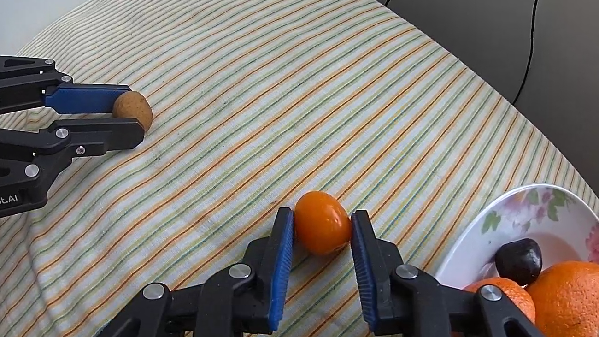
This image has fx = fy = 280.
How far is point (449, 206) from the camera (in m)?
0.142
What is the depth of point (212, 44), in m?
0.185
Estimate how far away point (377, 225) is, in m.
0.133
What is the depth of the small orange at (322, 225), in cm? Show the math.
Physical span ≈ 2.7 cm
Endpoints: (322, 192), (322, 255)
Span in the image = 255 - 192 = 63 px
Distance = focal length * physical span / span in the image = 280 * 2.7 / 63 = 12.0 cm
